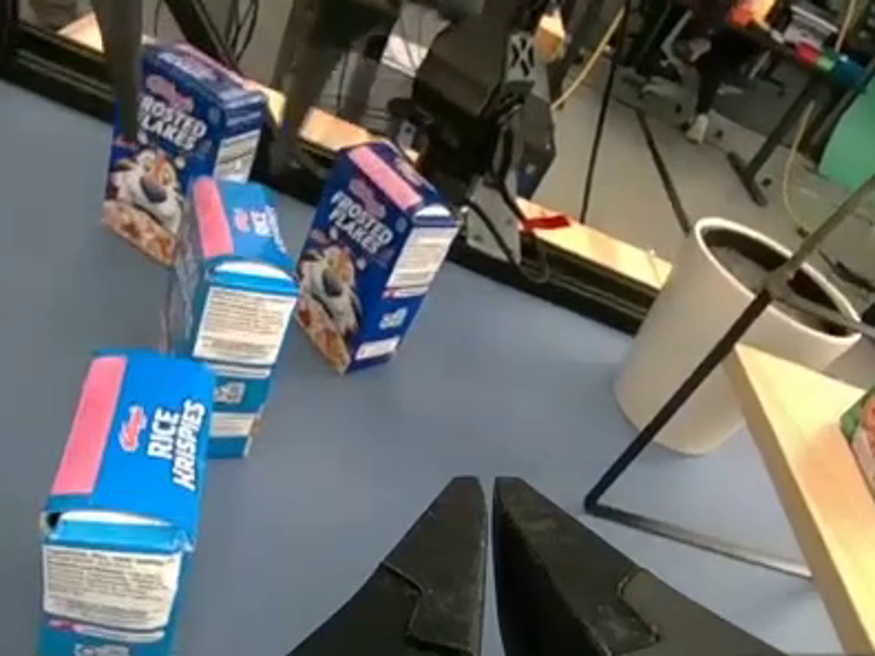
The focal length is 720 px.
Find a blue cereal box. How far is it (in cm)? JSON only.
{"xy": [124, 495], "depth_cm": 19.8}
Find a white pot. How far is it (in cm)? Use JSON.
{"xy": [705, 297], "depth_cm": 47.6}
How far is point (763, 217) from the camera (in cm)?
392.5
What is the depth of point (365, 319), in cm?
43.2
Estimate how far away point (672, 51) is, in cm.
410.8
